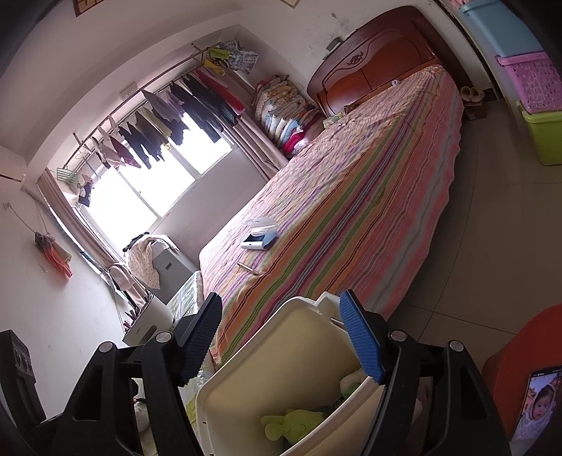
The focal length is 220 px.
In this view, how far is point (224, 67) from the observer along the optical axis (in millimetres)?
2065

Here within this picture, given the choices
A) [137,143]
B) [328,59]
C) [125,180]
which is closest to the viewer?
[328,59]

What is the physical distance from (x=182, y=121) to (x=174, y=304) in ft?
6.706

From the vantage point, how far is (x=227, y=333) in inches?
14.86

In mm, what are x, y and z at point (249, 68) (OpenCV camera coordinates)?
(-418, -2239, 2171)

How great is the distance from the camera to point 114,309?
4.065ft

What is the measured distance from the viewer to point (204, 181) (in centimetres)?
276.3

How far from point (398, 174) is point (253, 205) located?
3.106ft

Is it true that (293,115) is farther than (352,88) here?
Yes

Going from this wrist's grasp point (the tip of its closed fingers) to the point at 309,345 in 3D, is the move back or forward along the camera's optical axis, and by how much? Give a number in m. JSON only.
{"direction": "forward", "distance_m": 0.137}

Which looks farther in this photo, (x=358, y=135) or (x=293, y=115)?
(x=293, y=115)

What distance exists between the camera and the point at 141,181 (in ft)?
7.986

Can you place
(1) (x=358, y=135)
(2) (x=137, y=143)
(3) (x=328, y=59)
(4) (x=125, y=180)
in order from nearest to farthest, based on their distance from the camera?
(1) (x=358, y=135) < (3) (x=328, y=59) < (2) (x=137, y=143) < (4) (x=125, y=180)

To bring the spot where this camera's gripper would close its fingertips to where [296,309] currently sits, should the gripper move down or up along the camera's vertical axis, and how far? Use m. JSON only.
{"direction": "down", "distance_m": 0.054}

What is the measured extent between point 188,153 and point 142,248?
150.5cm

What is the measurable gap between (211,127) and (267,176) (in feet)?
3.468

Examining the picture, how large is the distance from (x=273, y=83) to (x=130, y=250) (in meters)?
2.622

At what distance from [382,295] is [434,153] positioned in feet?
1.875

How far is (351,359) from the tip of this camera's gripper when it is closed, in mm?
233

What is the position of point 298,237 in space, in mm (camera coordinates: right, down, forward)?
(35, -2, 448)

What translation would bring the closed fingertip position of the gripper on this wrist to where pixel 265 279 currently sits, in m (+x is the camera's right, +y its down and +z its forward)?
(-0.032, 0.042, 0.285)

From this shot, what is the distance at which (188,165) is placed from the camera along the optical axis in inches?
106.33

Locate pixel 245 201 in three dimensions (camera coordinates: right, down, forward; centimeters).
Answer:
(-50.0, -52.8, 297.7)

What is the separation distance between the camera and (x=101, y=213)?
7.088ft

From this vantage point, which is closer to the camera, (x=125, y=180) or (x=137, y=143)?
(x=137, y=143)

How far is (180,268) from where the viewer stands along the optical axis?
2.151 meters

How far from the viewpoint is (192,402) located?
0.764ft
